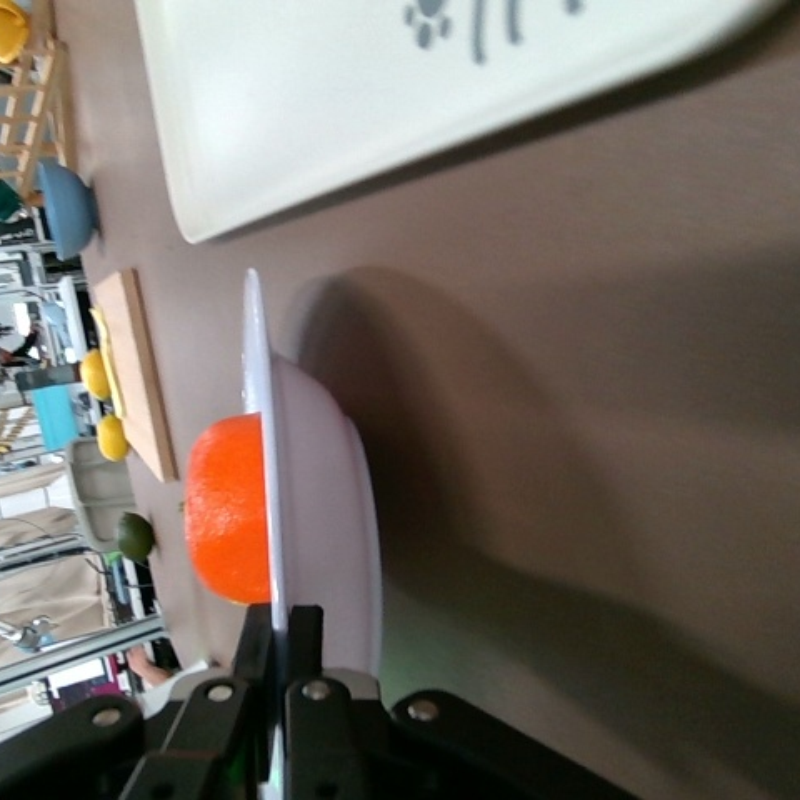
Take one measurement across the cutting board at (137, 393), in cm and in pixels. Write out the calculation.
Physical size ~ 24.6 cm
Edge pixels: (112, 274), (155, 476)
Size in pixels = sqrt((155 - 112)**2 + (476 - 274)**2) = 207 px
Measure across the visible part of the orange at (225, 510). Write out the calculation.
Physical size ~ 6.1 cm
Edge pixels: (221, 420), (229, 598)
Size in pixels = sqrt((229 - 221)**2 + (598 - 420)**2) = 178 px
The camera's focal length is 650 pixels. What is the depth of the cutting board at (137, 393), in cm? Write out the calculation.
Depth = focal length * physical size / size in pixels = 650 * 24.6 / 207 = 77.2 cm
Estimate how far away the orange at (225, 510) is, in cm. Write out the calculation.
Depth = focal length * physical size / size in pixels = 650 * 6.1 / 178 = 22.3 cm
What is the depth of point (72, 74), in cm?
82.8
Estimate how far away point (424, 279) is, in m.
0.195
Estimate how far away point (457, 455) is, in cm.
19.7
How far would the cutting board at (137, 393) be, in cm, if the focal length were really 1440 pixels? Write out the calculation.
Depth = focal length * physical size / size in pixels = 1440 * 24.6 / 207 = 171.1 cm
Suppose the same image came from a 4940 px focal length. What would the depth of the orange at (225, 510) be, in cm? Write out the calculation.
Depth = focal length * physical size / size in pixels = 4940 * 6.1 / 178 = 169.3 cm
